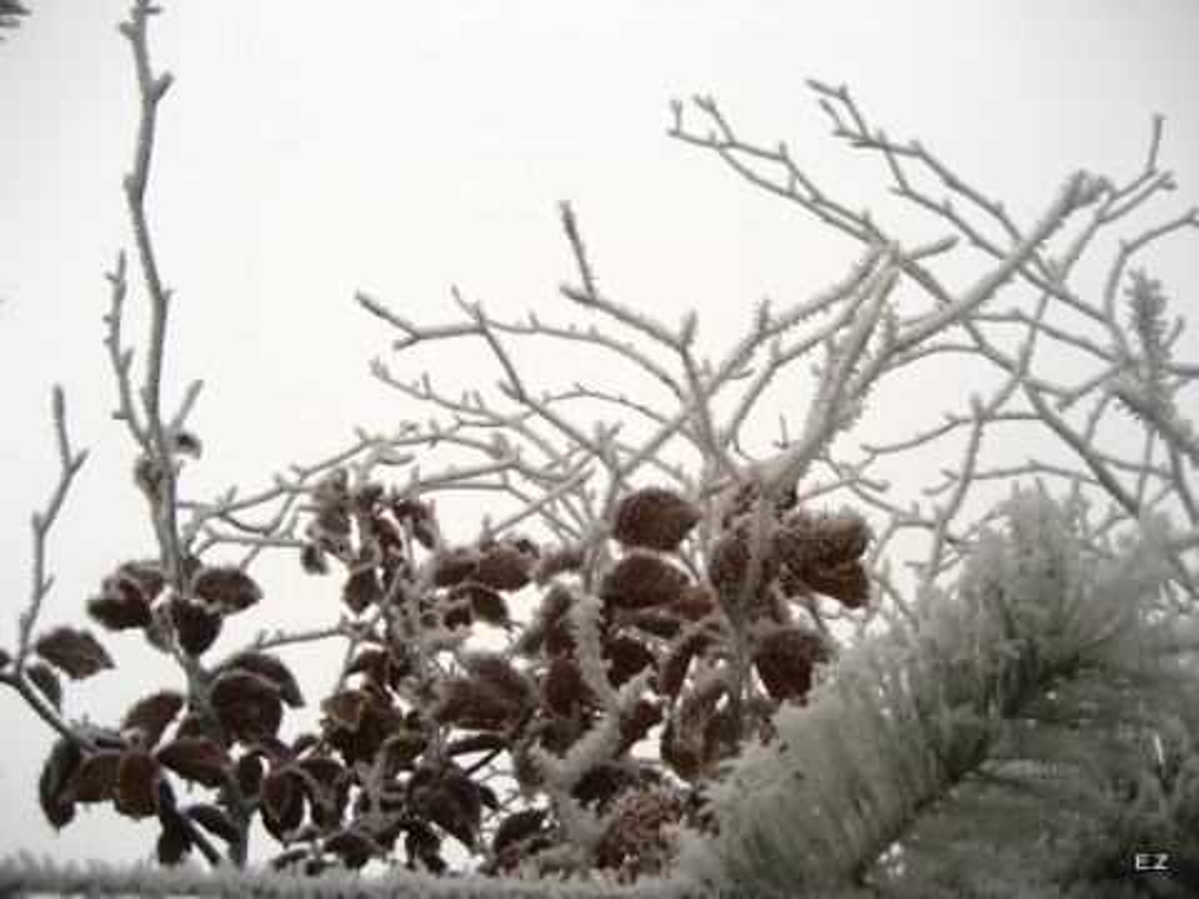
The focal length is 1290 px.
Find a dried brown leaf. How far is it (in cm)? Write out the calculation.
Pixel: (58, 782)
Opposite edges: (53, 825), (66, 740)
Span in pixels = sqrt((66 - 53)**2 + (825 - 740)**2) = 86 px
Actual span ~ 5.0 cm
Distance = focal length * actual span / span in pixels = 1290 * 5.0 / 86 = 75.0 cm
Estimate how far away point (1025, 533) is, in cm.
45.7
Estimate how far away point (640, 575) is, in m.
0.692
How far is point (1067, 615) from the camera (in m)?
0.447
